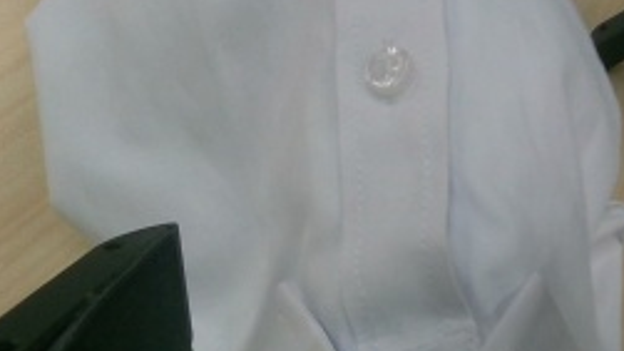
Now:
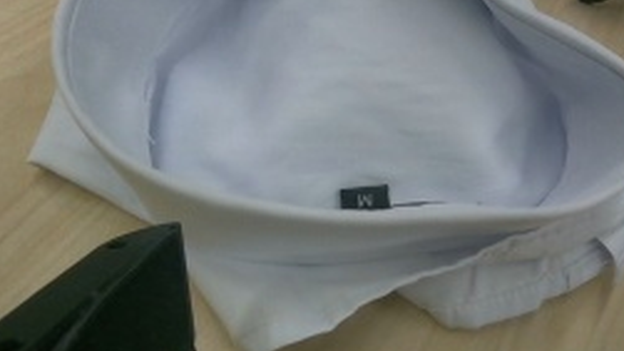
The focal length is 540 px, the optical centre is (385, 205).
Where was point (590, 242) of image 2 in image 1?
out of view
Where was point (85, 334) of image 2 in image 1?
on the gripper
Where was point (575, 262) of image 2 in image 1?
out of view
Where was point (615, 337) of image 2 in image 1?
out of view
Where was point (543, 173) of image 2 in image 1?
out of view
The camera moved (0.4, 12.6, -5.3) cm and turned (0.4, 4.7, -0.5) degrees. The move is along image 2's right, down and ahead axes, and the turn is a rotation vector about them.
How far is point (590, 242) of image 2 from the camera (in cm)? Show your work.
Same point in image 1: out of view, so can't triangulate
Depth by eye ≈ 16.9 cm
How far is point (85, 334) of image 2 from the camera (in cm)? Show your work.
Same point in image 1: it moves with the camera, so can't triangulate
Depth by eye ≈ 6.4 cm
